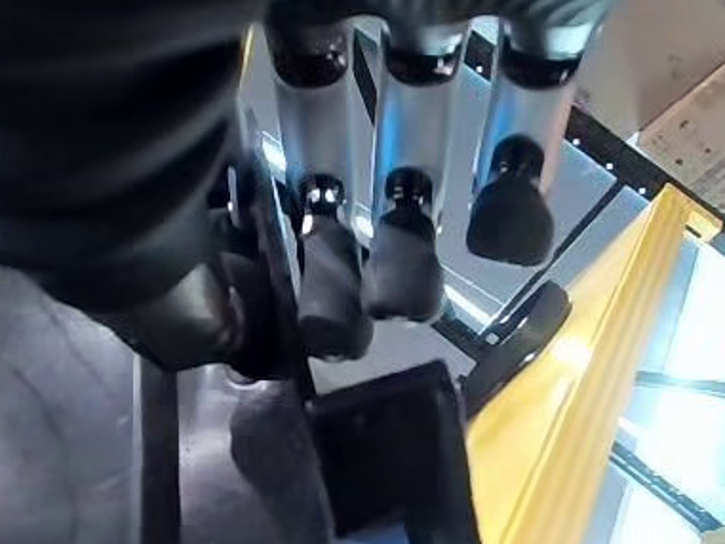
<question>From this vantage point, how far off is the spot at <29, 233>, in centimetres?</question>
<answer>Somewhere near 6.5 centimetres.</answer>
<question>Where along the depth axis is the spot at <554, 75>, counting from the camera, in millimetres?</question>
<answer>That's 109 millimetres.</answer>
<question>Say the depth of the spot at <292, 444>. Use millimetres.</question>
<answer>The camera is 116 millimetres from the spot at <292, 444>.</answer>
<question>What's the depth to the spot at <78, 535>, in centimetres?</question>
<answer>I'd estimate 10.7 centimetres.</answer>
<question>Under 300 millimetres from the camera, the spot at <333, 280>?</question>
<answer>yes</answer>
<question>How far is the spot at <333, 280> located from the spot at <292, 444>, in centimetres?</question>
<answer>The distance is about 4.4 centimetres.</answer>
